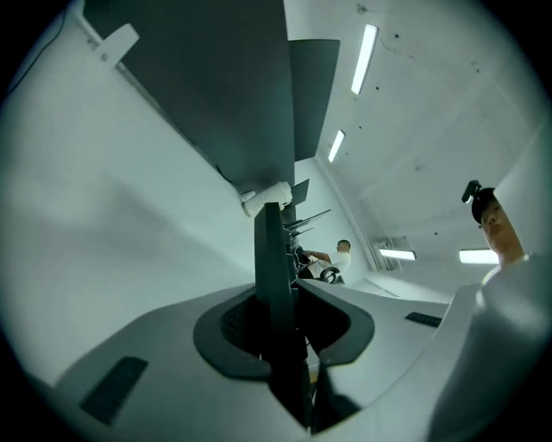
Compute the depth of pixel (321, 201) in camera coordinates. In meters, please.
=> 4.290 m
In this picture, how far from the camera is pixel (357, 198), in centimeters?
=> 404.0 cm
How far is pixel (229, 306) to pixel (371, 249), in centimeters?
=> 486.3 cm
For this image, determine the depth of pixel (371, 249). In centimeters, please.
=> 370.1 cm
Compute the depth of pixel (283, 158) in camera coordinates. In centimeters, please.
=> 41.7 cm
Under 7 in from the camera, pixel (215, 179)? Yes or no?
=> No
